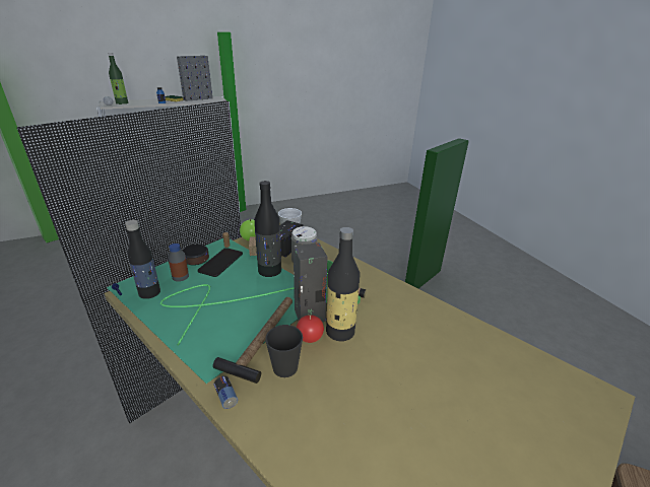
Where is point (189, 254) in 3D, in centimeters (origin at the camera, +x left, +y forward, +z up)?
(44.2, 122.7, -3.5)

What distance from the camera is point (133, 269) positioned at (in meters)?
1.030

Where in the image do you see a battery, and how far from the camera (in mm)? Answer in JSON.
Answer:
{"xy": [225, 392], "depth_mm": 779}

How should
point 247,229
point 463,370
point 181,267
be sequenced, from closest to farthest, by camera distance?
point 463,370
point 181,267
point 247,229

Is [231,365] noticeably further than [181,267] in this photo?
No

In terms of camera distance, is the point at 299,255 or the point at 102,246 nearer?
the point at 299,255

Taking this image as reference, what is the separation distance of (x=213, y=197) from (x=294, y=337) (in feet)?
3.149

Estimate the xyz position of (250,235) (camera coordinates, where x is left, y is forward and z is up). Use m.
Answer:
(0.267, 1.343, 0.027)

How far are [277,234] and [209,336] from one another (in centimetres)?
35.0

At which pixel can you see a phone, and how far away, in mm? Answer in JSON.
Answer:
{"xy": [219, 262], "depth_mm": 1239}

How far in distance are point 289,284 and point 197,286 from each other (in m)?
0.277

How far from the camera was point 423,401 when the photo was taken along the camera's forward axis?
2.659 ft

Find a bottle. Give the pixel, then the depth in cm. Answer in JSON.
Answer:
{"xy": [342, 290], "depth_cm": 87.7}

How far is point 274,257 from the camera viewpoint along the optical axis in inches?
45.61

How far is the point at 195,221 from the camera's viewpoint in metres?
1.608

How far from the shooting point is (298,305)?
0.992m

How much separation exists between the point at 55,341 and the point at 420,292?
2.163 m

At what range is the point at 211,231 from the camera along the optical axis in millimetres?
1690

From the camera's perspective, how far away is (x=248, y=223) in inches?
53.00

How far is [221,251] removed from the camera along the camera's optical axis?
129.9 cm
